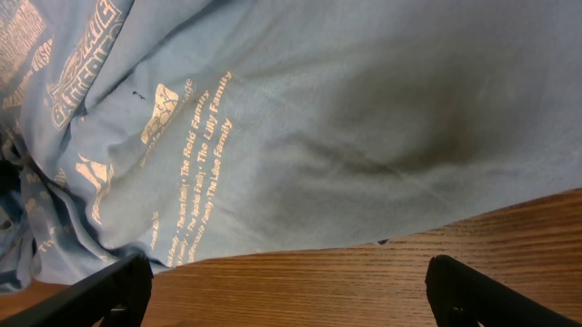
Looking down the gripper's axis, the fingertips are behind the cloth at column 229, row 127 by 8 centimeters.
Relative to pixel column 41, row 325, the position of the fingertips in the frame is higher.
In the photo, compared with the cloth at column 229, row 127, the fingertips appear lower.
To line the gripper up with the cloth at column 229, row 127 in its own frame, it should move 3 centimeters to the left and 2 centimeters up.
